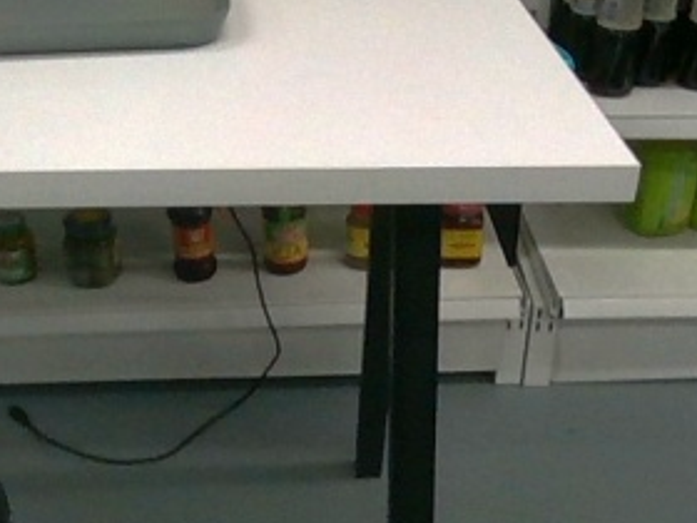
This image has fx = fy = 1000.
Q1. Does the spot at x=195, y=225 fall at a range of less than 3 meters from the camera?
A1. yes

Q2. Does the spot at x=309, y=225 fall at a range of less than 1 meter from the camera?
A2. no

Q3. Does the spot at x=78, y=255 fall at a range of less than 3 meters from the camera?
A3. yes

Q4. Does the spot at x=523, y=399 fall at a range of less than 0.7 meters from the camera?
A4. no

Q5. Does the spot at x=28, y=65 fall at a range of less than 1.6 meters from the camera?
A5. yes

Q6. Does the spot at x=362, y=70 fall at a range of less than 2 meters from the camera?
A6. yes

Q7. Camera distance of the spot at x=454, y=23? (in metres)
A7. 0.72 meters

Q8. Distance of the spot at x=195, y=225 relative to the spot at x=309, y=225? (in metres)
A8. 0.25 meters

